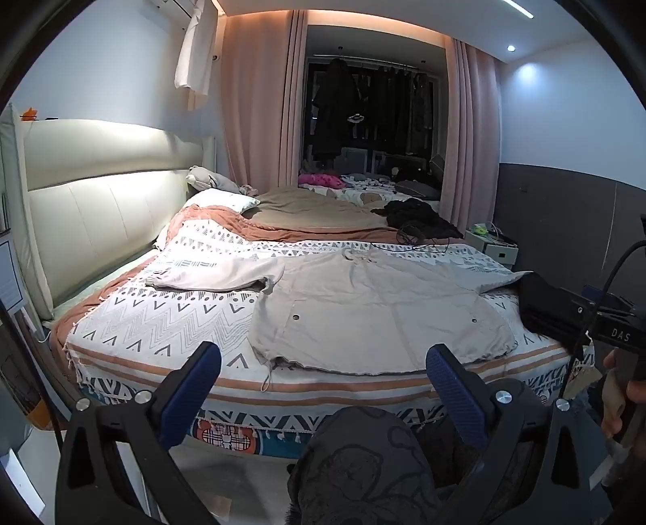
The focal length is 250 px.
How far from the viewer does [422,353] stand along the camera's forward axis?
0.460 meters

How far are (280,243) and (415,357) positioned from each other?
0.881m

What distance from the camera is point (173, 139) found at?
1.159 metres

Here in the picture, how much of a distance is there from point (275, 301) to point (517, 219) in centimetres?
213.8

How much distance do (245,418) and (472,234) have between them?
2.038m

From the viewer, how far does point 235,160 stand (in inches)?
69.88

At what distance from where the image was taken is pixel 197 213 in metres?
1.152

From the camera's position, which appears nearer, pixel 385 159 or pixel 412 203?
pixel 412 203

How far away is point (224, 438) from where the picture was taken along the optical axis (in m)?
0.424

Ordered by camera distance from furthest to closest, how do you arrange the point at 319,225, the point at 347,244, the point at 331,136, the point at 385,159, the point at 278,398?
the point at 385,159 > the point at 331,136 > the point at 319,225 > the point at 347,244 > the point at 278,398

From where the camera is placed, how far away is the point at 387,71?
183.5 centimetres

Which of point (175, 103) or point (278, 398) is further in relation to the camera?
point (175, 103)

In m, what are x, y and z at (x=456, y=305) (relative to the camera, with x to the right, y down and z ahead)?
(0.391, 0.092, 0.640)

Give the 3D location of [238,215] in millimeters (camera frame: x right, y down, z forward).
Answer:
(-444, -311, 1261)

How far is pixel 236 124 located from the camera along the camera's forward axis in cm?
164.1

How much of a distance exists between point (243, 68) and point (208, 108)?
442 millimetres

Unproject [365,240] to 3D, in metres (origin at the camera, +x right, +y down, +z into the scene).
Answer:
(0.238, -0.173, 1.304)

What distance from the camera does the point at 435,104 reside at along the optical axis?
2279 millimetres

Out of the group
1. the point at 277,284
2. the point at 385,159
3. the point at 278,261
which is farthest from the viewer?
the point at 385,159

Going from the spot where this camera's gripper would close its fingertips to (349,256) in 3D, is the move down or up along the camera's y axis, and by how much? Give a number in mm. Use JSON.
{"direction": "up", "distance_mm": 103}

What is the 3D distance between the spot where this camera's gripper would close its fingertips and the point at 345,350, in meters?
0.369

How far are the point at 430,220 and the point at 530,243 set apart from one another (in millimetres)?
1074

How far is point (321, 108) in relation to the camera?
6.328ft

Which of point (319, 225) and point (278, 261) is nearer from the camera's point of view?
point (278, 261)

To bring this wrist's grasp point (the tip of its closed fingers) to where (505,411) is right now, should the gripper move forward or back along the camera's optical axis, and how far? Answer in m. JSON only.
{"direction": "back", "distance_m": 0.079}

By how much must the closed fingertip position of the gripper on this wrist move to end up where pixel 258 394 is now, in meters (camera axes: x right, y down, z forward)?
(-0.105, 0.167, 0.238)

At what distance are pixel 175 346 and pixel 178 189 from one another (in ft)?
4.004
